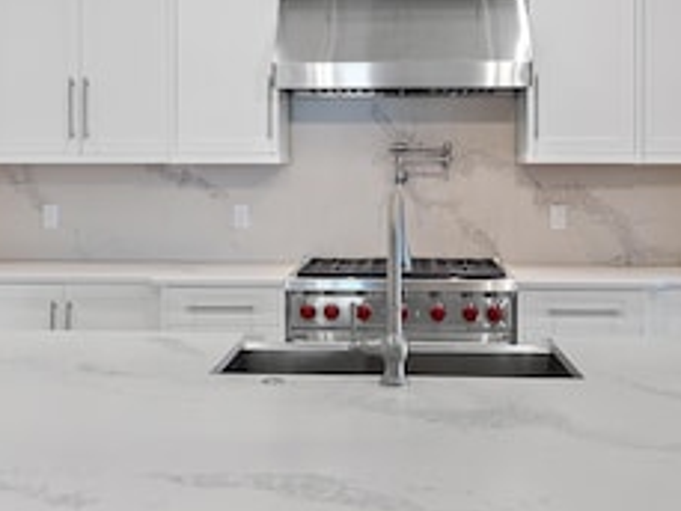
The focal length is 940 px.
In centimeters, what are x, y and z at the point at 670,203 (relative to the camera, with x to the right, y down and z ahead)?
(135, -22, 383)

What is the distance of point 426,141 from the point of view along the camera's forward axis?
387cm

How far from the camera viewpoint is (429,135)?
3873 mm

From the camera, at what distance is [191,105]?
3.61 metres

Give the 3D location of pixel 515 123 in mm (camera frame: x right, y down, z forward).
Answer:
(721, -550, 3816)

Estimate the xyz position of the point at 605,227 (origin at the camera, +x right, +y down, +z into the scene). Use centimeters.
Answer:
(109, -12, 385)

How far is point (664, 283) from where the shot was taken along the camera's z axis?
332cm

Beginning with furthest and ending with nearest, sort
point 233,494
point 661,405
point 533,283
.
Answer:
point 533,283
point 661,405
point 233,494

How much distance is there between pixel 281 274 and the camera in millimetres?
3451

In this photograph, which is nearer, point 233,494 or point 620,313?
point 233,494

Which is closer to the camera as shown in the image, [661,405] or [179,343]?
[661,405]

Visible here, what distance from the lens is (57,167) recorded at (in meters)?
3.98

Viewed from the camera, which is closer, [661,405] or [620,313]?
[661,405]

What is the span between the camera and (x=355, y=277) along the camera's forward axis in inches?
130

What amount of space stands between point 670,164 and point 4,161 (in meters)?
2.63

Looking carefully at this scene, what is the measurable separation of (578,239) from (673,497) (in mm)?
2802

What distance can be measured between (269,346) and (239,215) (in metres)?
1.97

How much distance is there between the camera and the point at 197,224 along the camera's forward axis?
3987mm

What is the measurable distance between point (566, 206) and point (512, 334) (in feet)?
2.71

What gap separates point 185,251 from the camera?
3990 millimetres

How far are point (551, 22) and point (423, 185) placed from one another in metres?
0.85

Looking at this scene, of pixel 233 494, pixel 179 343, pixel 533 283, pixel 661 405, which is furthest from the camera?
pixel 533 283

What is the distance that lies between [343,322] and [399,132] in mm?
990
